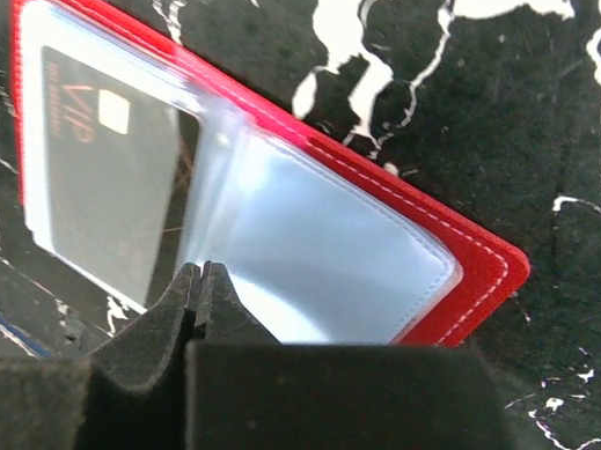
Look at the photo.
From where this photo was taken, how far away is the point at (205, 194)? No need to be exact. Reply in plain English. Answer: The camera's distance to the point at (205, 194) comes out to 14 centimeters.
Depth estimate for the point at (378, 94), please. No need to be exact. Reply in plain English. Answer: In this image, the depth of the point at (378, 94) is roughly 11 centimeters.
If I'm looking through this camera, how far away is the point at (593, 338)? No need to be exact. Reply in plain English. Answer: The estimated depth of the point at (593, 338) from the camera is 12 centimeters.
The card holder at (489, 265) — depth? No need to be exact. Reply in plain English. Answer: The camera's distance to the card holder at (489, 265) comes out to 12 centimeters.
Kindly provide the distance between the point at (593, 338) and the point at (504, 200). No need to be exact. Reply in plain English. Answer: The point at (504, 200) lies at a distance from the point at (593, 338) of about 4 centimeters.
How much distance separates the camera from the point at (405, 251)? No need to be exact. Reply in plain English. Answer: The point at (405, 251) has a depth from the camera of 12 centimeters.
